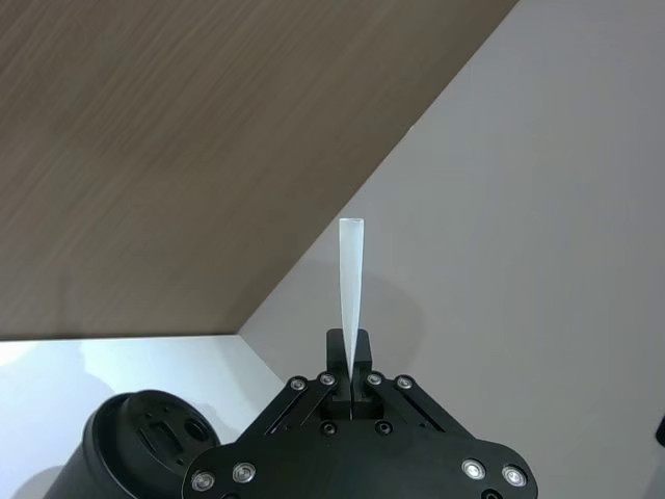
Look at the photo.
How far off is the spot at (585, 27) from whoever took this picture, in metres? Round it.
0.60m
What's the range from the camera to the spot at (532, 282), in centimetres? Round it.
60cm
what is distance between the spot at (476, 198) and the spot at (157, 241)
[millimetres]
461mm
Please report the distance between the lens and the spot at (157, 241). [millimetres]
433mm
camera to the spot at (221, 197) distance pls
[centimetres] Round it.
46cm
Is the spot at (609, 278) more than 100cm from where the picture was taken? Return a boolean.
false
